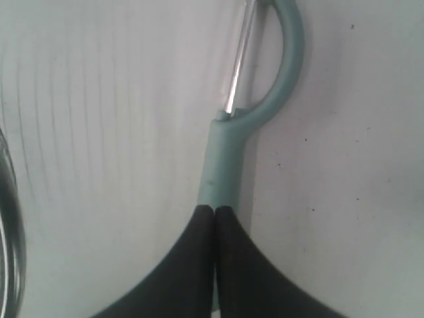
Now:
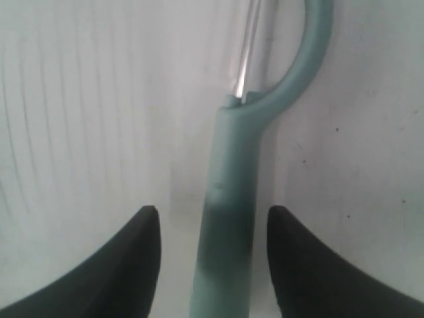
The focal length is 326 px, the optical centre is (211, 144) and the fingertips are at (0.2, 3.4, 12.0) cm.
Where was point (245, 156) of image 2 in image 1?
[232, 160]
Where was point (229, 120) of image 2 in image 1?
[220, 131]
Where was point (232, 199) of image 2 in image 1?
[220, 193]
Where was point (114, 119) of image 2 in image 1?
[126, 126]
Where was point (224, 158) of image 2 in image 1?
[215, 161]
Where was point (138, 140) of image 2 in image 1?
[145, 144]
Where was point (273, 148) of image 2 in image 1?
[255, 153]
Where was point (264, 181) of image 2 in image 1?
[246, 179]
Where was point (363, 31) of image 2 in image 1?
[329, 62]
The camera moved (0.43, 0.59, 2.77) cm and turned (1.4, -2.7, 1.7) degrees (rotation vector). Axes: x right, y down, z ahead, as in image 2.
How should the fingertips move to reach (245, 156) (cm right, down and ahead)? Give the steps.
Same point in image 1: (232, 160)
Lens distortion: small
Without the rotation = (232, 160) rotated by (-1.4, 2.7, -1.7) degrees = (248, 167)
Disparity in y = 167 - 156 = 11 px
Pixels from centre = 167 - 144 = 23 px
Depth = (focal length · move down - pixels from centre · move ahead) / disparity = (326 · 0.59 - 23 · 2.77) / 11 = (192.34 - 63.71) / 11 = 128.63 / 11 = 11.7 cm
Right of the camera = (x - centre x) · depth / focal length = (245 - 211) · 11.7 / 326 = 1.2 cm
Down from the camera = (y - centre y) · depth / focal length = (156 - 144) · 11.7 / 326 = 0.4 cm
Offset = (right, down, depth) - fingertips = (1.2, 0.4, 11.7) - (0.2, 3.4, 12.0) = (1.0, -3.0, -0.3) cm
Would closing now pinch that exact spot? no
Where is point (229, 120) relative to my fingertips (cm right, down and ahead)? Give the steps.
Same point in image 1: (220, 131)
Lens distortion: small
Without the rotation = (220, 131) rotated by (-1.4, 2.7, -1.7) degrees = (235, 138)
Disparity in y = 138 - 120 = 18 px
Pixels from centre = 138 - 144 = -6 px
Depth = (focal length · move down - pixels from centre · move ahead) / disparity = (326 · 0.59 - (-6) · 2.77) / 18 = (192.34 - (-16.62)) / 18 = 208.96 / 18 = 11.6 cm
Right of the camera = (x - centre x) · depth / focal length = (229 - 211) · 11.6 / 326 = 0.6 cm
Down from the camera = (y - centre y) · depth / focal length = (120 - 144) · 11.6 / 326 = -0.9 cm
Offset = (right, down, depth) - fingertips = (0.6, -0.9, 11.6) - (0.2, 3.4, 12.0) = (0.4, -4.3, -0.4) cm
Would closing now pinch that exact spot? no
